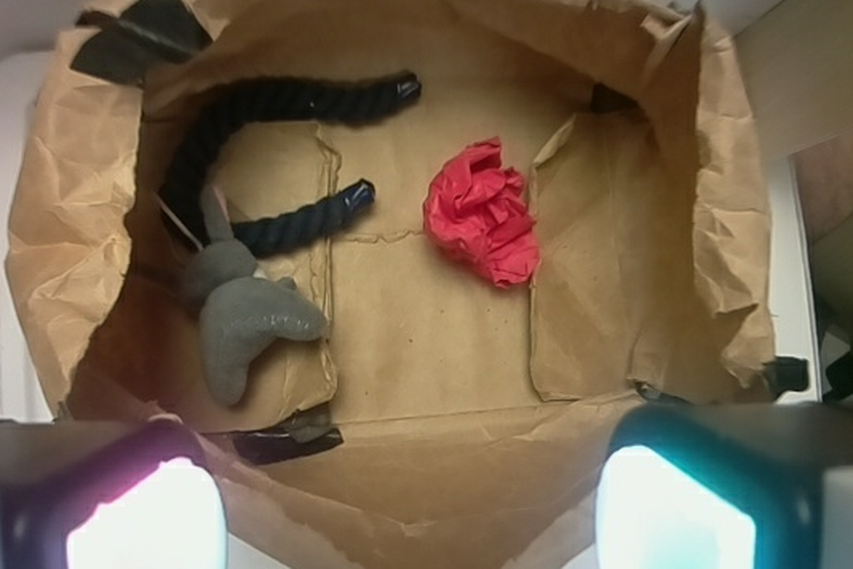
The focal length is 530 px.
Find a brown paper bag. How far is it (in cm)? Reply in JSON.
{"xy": [480, 398], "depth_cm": 26.6}
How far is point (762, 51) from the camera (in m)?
0.261
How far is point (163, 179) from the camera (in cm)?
24.9
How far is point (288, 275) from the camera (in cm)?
26.0
